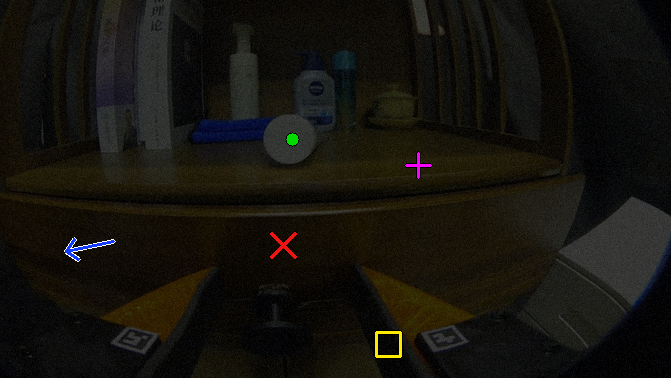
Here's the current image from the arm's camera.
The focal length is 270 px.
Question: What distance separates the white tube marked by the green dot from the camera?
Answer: 179mm

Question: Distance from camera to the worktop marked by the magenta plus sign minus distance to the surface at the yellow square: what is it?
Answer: 106mm

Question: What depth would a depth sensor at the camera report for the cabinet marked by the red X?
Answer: 138mm

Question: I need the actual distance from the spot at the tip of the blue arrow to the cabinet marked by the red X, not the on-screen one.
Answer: 160mm

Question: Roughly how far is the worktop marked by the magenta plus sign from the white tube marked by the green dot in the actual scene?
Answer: 92mm

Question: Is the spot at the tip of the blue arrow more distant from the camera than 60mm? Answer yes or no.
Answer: Yes

